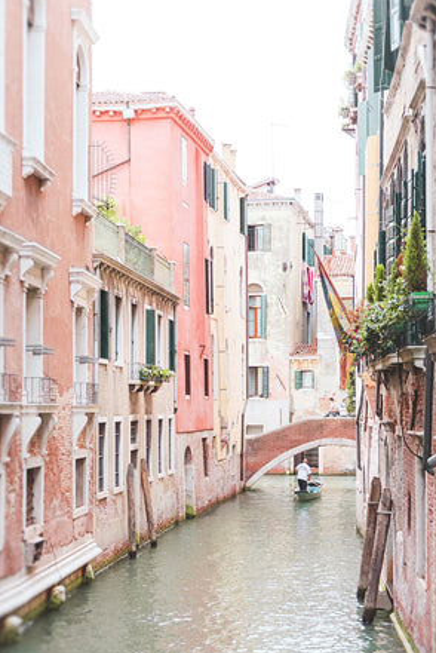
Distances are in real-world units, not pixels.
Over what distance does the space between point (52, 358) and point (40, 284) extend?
3.58ft

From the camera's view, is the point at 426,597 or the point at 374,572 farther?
the point at 374,572

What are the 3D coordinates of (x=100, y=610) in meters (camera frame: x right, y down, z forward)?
(-1.36, 3.27, 13.44)

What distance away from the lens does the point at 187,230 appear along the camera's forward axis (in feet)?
85.8

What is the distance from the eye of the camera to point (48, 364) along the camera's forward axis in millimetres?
12637

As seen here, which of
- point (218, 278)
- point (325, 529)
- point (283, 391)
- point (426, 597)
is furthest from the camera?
point (283, 391)

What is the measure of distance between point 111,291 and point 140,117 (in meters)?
7.91

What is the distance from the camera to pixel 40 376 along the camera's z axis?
39.9ft

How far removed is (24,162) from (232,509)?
18.1 m

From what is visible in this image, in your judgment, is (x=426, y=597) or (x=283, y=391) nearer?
(x=426, y=597)

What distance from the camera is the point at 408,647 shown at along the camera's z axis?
36.5 ft

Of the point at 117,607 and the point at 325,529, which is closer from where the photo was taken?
the point at 117,607

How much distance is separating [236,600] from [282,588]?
1224 mm

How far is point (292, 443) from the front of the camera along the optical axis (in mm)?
33243

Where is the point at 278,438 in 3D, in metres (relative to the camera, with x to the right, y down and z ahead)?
(1.73, 3.23, 33.50)

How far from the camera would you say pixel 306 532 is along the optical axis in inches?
918

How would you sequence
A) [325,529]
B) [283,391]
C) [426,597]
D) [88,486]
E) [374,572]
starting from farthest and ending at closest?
[283,391], [325,529], [88,486], [374,572], [426,597]

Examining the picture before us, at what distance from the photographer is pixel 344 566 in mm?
18284

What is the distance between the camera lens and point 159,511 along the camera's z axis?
21996 millimetres

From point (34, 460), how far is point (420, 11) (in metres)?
5.96

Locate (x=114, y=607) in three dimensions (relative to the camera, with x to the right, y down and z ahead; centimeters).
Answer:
(-122, 333, 1379)

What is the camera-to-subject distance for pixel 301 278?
44.4m

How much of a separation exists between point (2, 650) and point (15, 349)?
2739mm
